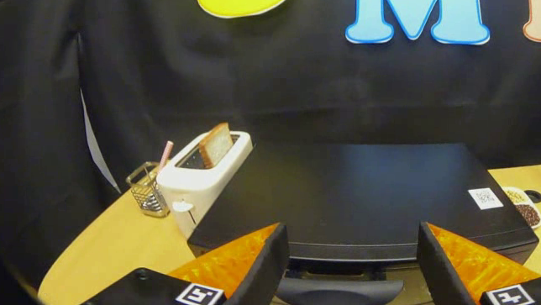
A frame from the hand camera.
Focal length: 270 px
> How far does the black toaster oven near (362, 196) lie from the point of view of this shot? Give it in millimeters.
257 millimeters
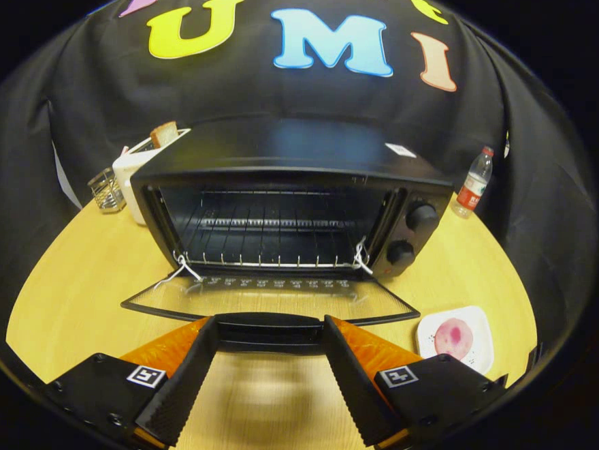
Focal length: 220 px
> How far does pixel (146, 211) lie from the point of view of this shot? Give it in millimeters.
183 millimeters
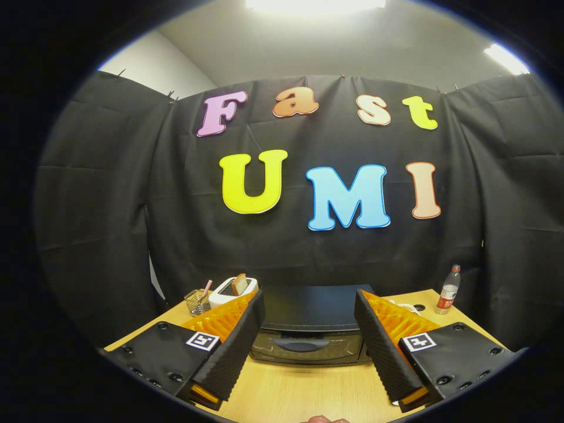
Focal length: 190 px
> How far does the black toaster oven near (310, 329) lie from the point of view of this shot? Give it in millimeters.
286 millimeters
